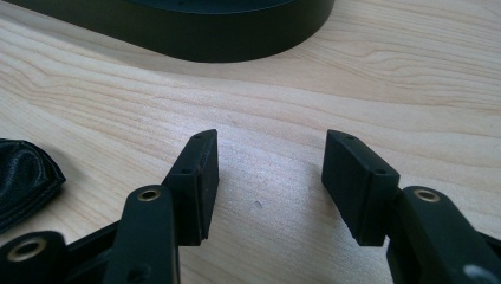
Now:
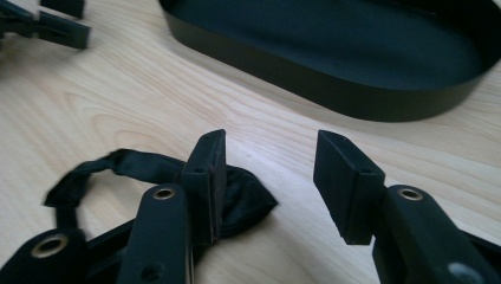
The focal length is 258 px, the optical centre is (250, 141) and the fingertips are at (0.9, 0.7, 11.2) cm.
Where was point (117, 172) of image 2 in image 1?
out of view
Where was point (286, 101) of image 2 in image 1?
[112, 50]
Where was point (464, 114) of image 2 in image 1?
[314, 44]
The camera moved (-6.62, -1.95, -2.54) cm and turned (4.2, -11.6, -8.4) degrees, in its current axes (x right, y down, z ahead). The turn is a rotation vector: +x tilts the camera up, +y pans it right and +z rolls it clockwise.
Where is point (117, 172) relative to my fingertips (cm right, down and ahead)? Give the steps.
Match in image 1: out of view, so can't triangulate
Estimated depth: about 15.3 cm
Right of the camera = (x - centre x) * depth / focal length = (117 - 250) * 15.3 / 258 = -7.9 cm
Down from the camera = (y - centre y) * depth / focal length = (172 - 141) * 15.3 / 258 = 1.8 cm
Offset = (right, down, depth) - fingertips = (-7.9, 1.8, 15.3) - (0.9, 0.7, 11.2) = (-8.8, 1.1, 4.1) cm
Between the fingers? no
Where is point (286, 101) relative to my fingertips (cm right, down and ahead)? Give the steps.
Match in image 1: (112, 50)
Lens distortion: small
Corrected for the turn = (112, 50) rotated by (-4.2, 11.6, 8.4) degrees = (187, 63)
Disparity in x = 187 - 286 = -99 px
Pixels from centre = 187 - 250 = -63 px
Depth = (focal length * move right - pixels from centre * move ahead) / disparity = (258 * (-6.62) - (-63) * (-2.54)) / (-99) = (-1707.96 - 160.02) / (-99) = -1867.98 / (-99) = 18.9 cm
Right of the camera = (x - centre x) * depth / focal length = (286 - 250) * 18.9 / 258 = 2.6 cm
Down from the camera = (y - centre y) * depth / focal length = (101 - 141) * 18.9 / 258 = -2.9 cm
Offset = (right, down, depth) - fingertips = (2.6, -2.9, 18.9) - (0.9, 0.7, 11.2) = (1.7, -3.6, 7.7) cm
Between the fingers? no
